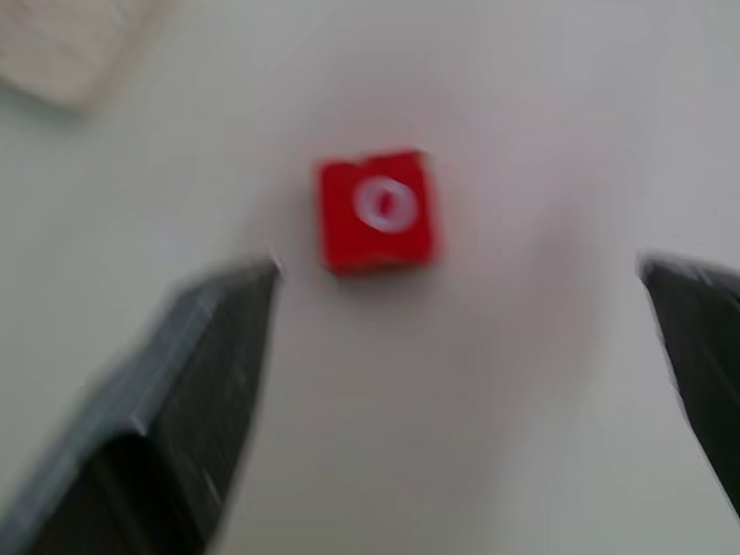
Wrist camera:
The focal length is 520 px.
Depth estimate for the red block at 378,212, please.
[1] 140 millimetres
[2] 91 millimetres
[3] 215 millimetres
[4] 331 millimetres

1

How wide must the gripper open to fit around the red block at 378,212?
[1] 12 millimetres
[2] 30 millimetres
[3] 19 millimetres

2

